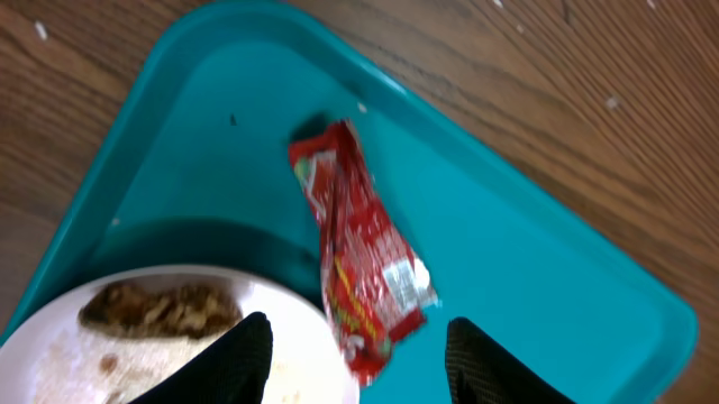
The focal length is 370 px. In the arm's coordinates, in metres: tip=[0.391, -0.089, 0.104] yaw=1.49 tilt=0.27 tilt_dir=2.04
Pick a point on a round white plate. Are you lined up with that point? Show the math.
Round white plate: at (53, 352)
Where the gripper would land: (317, 215)
Gap right in the picture ≈ -0.137 m
Gap up in the picture ≈ -0.071 m
Picture right, in the arm's axes = (cos(yaw), sin(yaw)) = (cos(1.49), sin(1.49)) = (0.081, 0.997)
Picture up, in the arm's axes = (-sin(yaw), cos(yaw)) = (-0.997, 0.081)
Move = gap right * picture right + gap up * picture up = -0.137 * (0.081, 0.997) + (-0.071) * (-0.997, 0.081) = (0.060, -0.142) m
New position = tip + move = (0.391, -0.089) + (0.060, -0.142) = (0.451, -0.231) m
Distance to move = sqrt(0.060^2 + (-0.142)^2) = 0.154 m
Lined up (within 0.02 m)? 0.154 >= 0.02, so no
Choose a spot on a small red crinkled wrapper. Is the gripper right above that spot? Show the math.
Small red crinkled wrapper: at (378, 291)
Where the gripper would land: (317, 215)
Gap right in the picture ≈ 0.033 m
Gap up in the picture ≈ -0.047 m
Picture right, in the arm's axes = (cos(yaw), sin(yaw)) = (cos(1.49), sin(1.49)) = (0.081, 0.997)
Picture up, in the arm's axes = (-sin(yaw), cos(yaw)) = (-0.997, 0.081)
Move = gap right * picture right + gap up * picture up = 0.033 * (0.081, 0.997) + (-0.047) * (-0.997, 0.081) = (0.050, 0.029) m
New position = tip + move = (0.391, -0.089) + (0.050, 0.029) = (0.441, -0.060) m
Distance to move = sqrt(0.050^2 + 0.029^2) = 0.058 m
Lined up (within 0.02 m)? 0.058 >= 0.02, so no
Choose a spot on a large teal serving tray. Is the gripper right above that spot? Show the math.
Large teal serving tray: at (188, 198)
Where the gripper would land: (317, 215)
Gap right in the picture ≈ -0.061 m
Gap up in the picture ≈ 0.008 m
Picture right, in the arm's axes = (cos(yaw), sin(yaw)) = (cos(1.49), sin(1.49)) = (0.081, 0.997)
Picture up, in the arm's axes = (-sin(yaw), cos(yaw)) = (-0.997, 0.081)
Move = gap right * picture right + gap up * picture up = -0.061 * (0.081, 0.997) + 0.008 * (-0.997, 0.081) = (-0.013, -0.060) m
New position = tip + move = (0.391, -0.089) + (-0.013, -0.060) = (0.378, -0.149) m
Distance to move = sqrt((-0.013)^2 + (-0.060)^2) = 0.061 m
Lined up (within 0.02 m)? 0.061 >= 0.02, so no
